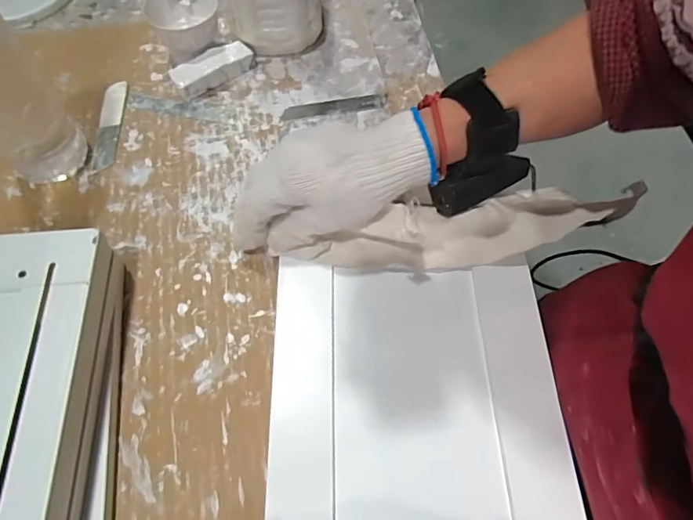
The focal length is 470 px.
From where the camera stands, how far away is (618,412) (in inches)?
9.60

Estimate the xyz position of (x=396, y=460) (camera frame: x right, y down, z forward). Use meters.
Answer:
(0.030, 0.121, 0.284)

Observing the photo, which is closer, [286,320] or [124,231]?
[286,320]

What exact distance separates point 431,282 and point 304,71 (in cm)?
24.9

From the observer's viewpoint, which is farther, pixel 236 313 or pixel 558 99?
pixel 236 313

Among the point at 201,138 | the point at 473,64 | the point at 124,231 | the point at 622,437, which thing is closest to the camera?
the point at 622,437

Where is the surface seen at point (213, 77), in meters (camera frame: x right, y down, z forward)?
(-0.121, -0.166, 0.429)

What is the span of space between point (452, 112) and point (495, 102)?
26 mm

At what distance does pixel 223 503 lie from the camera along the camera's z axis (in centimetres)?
27.6

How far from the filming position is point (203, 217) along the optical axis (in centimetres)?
37.1

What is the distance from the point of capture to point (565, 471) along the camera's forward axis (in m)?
0.27

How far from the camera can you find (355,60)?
1.509ft

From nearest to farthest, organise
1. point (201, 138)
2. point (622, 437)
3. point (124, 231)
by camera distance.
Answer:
point (622, 437), point (124, 231), point (201, 138)

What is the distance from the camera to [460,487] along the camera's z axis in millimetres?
277

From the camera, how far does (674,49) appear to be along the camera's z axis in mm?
248

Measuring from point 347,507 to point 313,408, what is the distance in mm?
60

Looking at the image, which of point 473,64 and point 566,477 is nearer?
point 566,477

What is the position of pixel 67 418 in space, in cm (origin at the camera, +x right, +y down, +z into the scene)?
(-16.2, 9.2, 27.4)

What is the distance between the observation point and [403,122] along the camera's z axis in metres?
0.30

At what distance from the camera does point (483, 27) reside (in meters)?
1.73

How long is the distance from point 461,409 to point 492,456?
0.03 meters

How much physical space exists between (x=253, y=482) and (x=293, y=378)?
0.07 metres

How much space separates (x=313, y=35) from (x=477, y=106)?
226 mm
